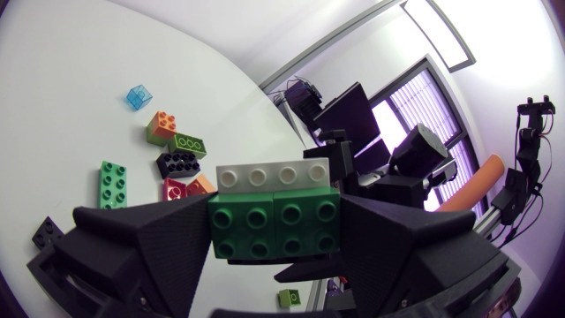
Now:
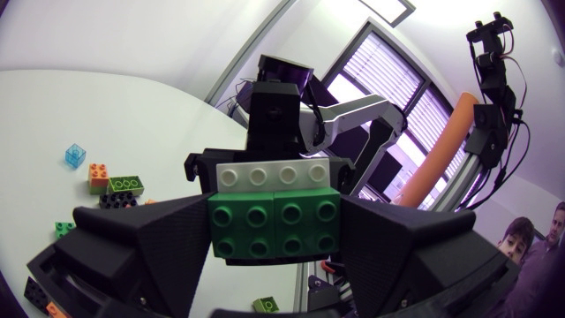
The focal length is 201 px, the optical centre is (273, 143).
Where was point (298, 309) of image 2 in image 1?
[312, 309]
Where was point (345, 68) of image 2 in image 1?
[392, 96]
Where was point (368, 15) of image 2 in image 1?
[427, 52]
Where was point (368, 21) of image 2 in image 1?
[425, 58]
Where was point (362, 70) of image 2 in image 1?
[407, 103]
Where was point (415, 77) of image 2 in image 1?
[453, 125]
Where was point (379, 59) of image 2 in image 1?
[425, 97]
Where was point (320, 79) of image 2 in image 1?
[368, 98]
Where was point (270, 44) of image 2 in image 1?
[332, 52]
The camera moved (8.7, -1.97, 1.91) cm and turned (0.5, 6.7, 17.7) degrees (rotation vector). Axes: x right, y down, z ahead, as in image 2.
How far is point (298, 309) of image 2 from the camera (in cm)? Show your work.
Match in image 1: (312, 309)
Lens distortion: too large to triangulate
Depth by eye ~ 26.9 cm
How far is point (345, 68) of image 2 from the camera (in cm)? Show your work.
Match in image 1: (392, 96)
Lens distortion: too large to triangulate
Depth by eye ~ 234.6 cm
